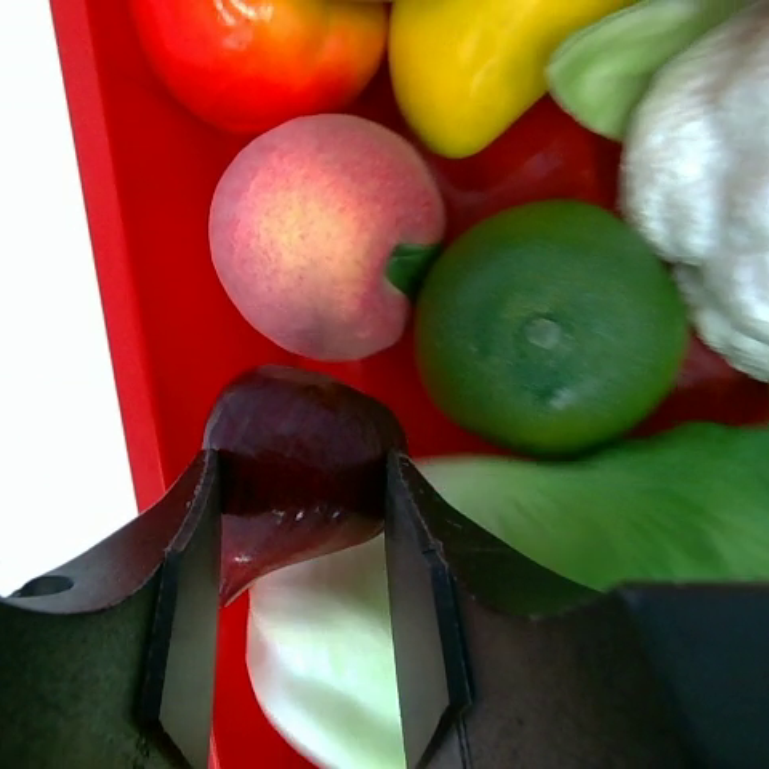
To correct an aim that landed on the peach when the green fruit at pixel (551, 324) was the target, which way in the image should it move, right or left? Right.
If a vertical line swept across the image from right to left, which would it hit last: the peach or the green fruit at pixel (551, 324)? The peach.
